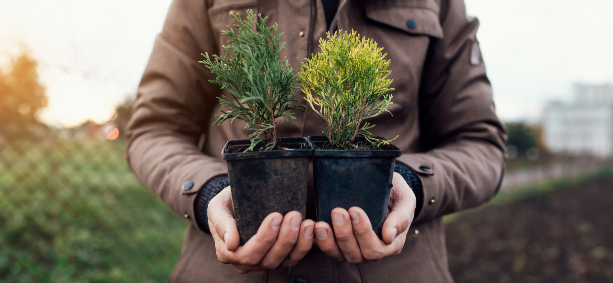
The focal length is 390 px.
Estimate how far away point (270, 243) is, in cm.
39.5
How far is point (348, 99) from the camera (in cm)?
41.0
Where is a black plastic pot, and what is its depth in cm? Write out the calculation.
Location: (267, 181)
Opposite edges: (236, 225), (302, 137)
Size in the image = √((302 − 236)² + (225 − 137)²) = 110 px
True size ≈ 11.1 cm
Depth = focal length × true size / size in the image = 390 × 11.1 / 110 = 39.4 cm
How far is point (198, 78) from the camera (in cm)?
61.1
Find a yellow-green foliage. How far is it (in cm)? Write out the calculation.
Location: (347, 86)
Opposite edges: (346, 32), (347, 147)
Size in the image = √((347 − 346)² + (147 − 32)²) = 115 px
True size ≈ 12.1 cm
Depth = focal length × true size / size in the image = 390 × 12.1 / 115 = 41.0 cm
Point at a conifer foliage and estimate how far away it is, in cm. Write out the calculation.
Location: (255, 80)
Opposite edges: (248, 11), (267, 149)
Size in the image = √((267 − 248)² + (149 − 11)²) = 139 px
True size ≈ 14.3 cm
Depth = focal length × true size / size in the image = 390 × 14.3 / 139 = 40.1 cm
